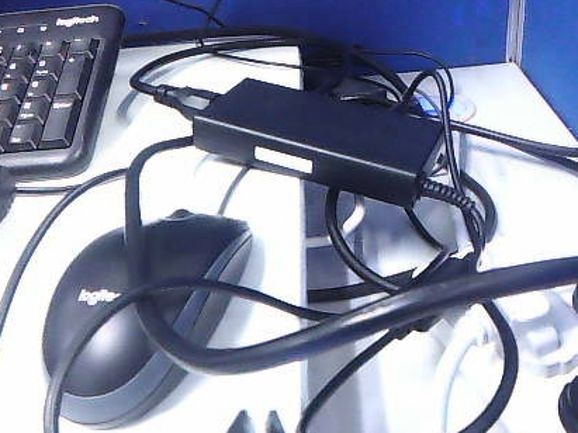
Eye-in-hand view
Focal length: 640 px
Locate a mouse with one point. If something is missing from the image, reply not visible.
<145, 311>
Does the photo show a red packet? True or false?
false
